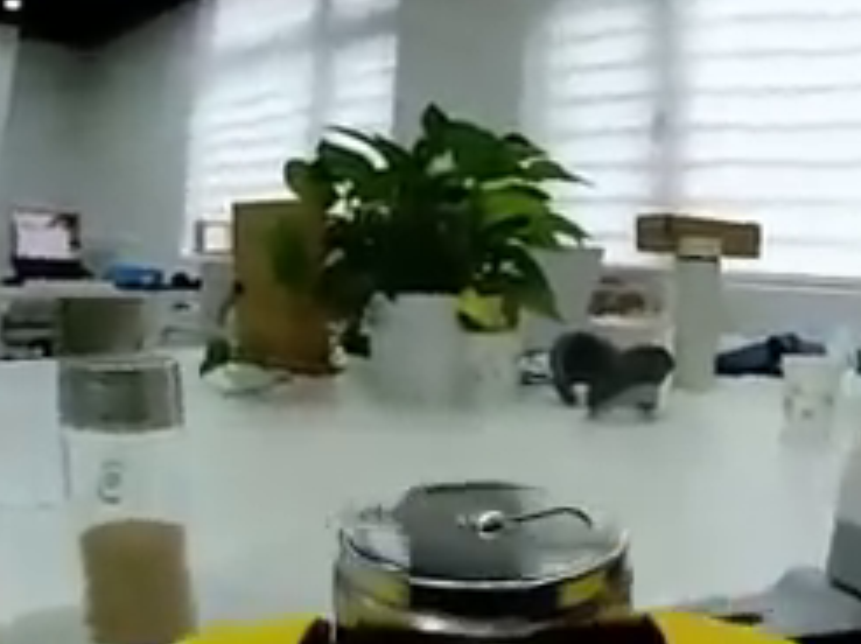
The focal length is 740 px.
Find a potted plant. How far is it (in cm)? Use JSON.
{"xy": [439, 225], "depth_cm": 86.1}
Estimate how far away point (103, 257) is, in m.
3.176
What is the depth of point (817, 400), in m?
0.709
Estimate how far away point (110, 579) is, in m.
0.257
